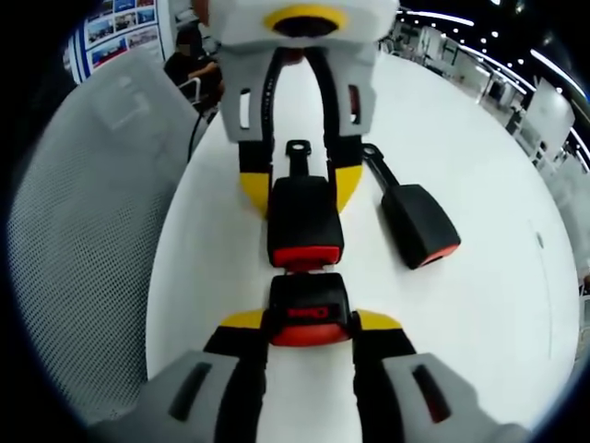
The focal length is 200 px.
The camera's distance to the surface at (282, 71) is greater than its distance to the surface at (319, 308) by 297 mm.
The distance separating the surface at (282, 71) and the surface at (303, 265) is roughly 525 mm.
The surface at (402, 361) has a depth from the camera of 53 mm.
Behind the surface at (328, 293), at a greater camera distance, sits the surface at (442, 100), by 296 mm.
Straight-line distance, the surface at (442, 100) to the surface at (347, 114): 637 mm.
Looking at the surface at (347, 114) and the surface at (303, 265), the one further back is the surface at (303, 265).
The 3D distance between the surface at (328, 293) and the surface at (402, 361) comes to 64 mm.
